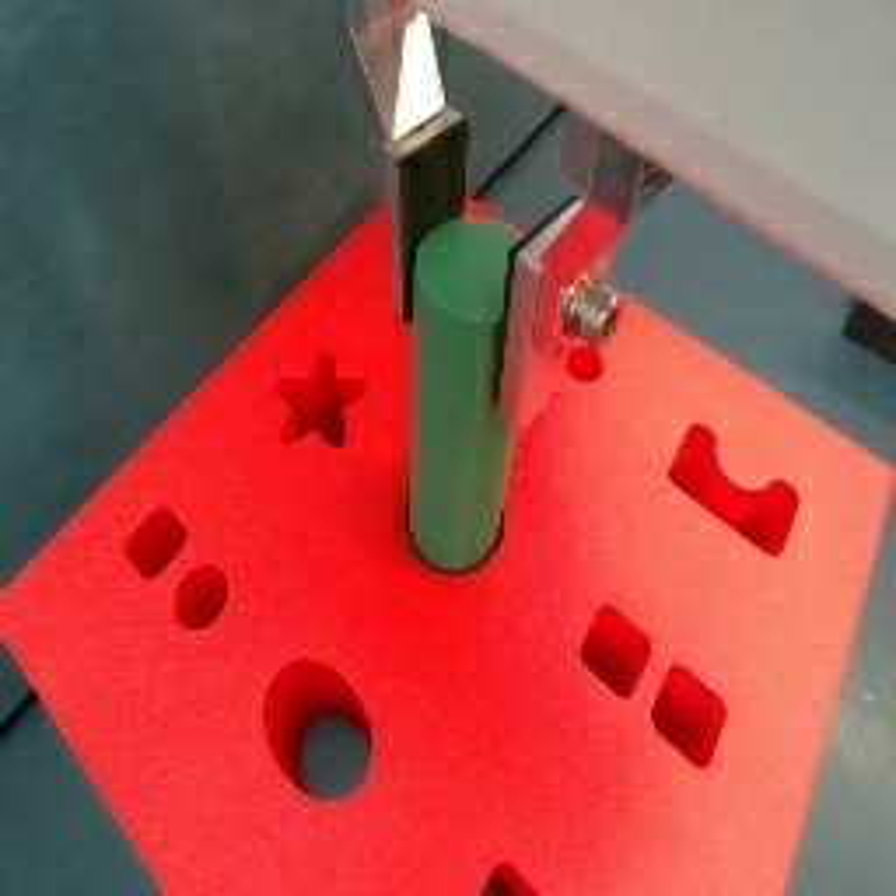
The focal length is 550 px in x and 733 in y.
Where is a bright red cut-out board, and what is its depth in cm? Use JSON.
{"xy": [502, 750], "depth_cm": 16.0}
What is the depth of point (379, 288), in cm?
24.3
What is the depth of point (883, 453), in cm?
26.4
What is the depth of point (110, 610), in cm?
17.9
